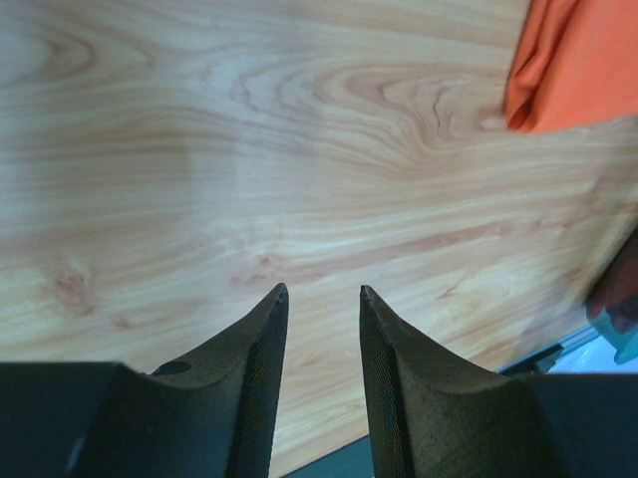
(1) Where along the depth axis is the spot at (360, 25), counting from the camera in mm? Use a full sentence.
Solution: The camera's distance to the spot at (360, 25) comes out to 170mm.
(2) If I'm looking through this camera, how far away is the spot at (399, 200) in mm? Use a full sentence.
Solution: The distance between the lens and the spot at (399, 200) is 247mm.
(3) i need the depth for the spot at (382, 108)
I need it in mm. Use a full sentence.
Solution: Along the camera's viewing axis, the spot at (382, 108) is 201mm out.
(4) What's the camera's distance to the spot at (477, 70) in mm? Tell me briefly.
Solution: The spot at (477, 70) appears at a camera distance of 219mm.
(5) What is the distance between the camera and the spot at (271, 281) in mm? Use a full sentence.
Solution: Seen from the camera, the spot at (271, 281) lies at a depth of 230mm.
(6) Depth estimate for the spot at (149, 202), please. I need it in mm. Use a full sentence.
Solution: The image puts the spot at (149, 202) at a depth of 167mm.
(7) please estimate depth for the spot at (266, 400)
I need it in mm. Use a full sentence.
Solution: In this image, the depth of the spot at (266, 400) is roughly 93mm.
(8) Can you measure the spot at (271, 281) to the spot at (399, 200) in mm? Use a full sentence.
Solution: The straight-line distance between the spot at (271, 281) and the spot at (399, 200) is 94mm.
